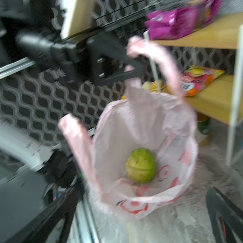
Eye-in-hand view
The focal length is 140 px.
Along the gripper's axis, how far is the green cabbage at (141,168) ahead of the jaws? Report lengths in m. Answer in a sentence. The axial distance from the jaws to the green cabbage at (141,168) is 0.218 m.
